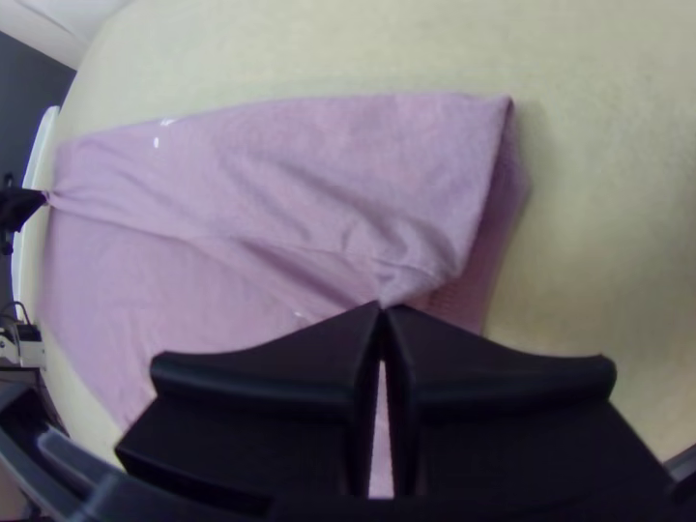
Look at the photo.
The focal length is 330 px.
Estimate depth: pixel (x=509, y=265).
A: 4.8 inches B: 2.7 inches C: 1.5 inches D: 8.6 inches
Answer: A
Estimate depth: pixel (x=156, y=351).
A: 8.4 inches B: 13.7 inches C: 3.1 inches D: 5.1 inches
Answer: A
Estimate depth: pixel (x=135, y=263).
A: 6.2 inches B: 19.5 inches C: 13.3 inches D: 9.1 inches
Answer: D
Estimate depth: pixel (x=347, y=182).
A: 5.8 inches B: 4.1 inches
Answer: A
Estimate depth: pixel (x=300, y=53).
A: 13.5 inches B: 6.9 inches C: 18.8 inches D: 9.6 inches
Answer: B
Estimate depth: pixel (x=508, y=97).
A: 8.4 inches B: 2.7 inches C: 4.8 inches
Answer: C
